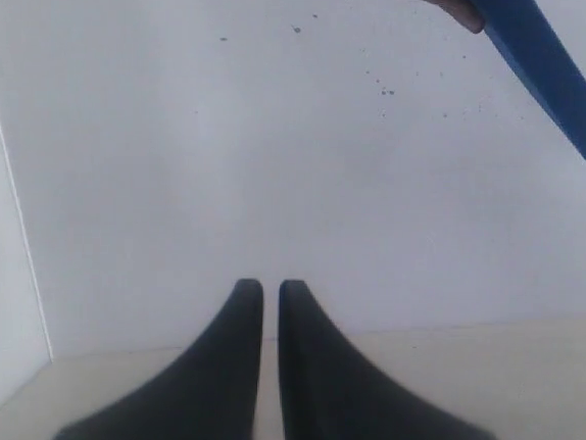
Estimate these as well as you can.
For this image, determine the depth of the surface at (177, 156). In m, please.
0.570 m.

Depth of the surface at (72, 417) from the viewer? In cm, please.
54.4 cm.

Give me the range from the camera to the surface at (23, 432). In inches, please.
20.8 in.

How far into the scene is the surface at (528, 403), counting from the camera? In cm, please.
48.3 cm.

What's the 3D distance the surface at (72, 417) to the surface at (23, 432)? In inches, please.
1.9 in.

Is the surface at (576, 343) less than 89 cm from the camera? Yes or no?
Yes.

